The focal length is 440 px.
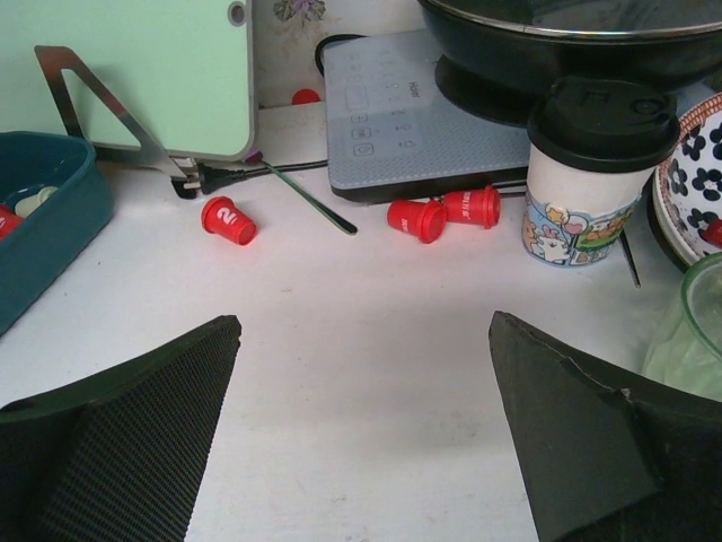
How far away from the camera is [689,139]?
323 millimetres

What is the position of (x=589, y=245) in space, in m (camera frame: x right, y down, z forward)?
(0.164, -0.021, 0.321)

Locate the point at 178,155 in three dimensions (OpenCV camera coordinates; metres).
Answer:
(-0.176, -0.113, 0.419)

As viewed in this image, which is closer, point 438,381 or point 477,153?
point 438,381

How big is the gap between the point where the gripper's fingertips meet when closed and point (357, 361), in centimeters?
17.0

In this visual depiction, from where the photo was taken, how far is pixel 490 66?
0.35 metres

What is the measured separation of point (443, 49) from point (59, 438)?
0.41 meters

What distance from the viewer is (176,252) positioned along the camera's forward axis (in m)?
0.40

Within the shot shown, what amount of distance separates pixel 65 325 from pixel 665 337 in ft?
1.39

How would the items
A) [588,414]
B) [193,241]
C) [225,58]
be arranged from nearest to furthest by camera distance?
[588,414], [225,58], [193,241]

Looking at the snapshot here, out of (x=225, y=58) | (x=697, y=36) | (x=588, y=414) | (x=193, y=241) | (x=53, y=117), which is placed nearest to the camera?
(x=588, y=414)

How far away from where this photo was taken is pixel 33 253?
35.7cm

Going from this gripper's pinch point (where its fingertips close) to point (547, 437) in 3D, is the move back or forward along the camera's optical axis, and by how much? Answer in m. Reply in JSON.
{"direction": "back", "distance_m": 0.047}

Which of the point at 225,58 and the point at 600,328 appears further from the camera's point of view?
the point at 225,58

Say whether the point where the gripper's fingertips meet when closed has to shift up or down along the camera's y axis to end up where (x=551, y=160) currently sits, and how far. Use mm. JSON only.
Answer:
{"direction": "up", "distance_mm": 89}

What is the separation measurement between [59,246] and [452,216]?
343mm

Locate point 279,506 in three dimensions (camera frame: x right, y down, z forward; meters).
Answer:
(-0.050, 0.136, 0.258)

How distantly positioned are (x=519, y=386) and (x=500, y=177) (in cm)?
27.9

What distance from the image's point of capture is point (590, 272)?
1.116 feet

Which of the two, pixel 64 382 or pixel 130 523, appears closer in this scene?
pixel 130 523

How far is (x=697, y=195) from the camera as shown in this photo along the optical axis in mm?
320

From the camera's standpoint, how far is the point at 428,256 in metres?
0.37

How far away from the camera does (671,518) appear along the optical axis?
64 mm

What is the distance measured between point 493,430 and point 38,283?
37.6 cm

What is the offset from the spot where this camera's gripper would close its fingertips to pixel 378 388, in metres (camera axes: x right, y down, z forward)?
(0.015, 0.060, 0.150)

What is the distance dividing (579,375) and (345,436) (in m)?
0.21

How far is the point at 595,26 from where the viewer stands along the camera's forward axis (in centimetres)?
29.1
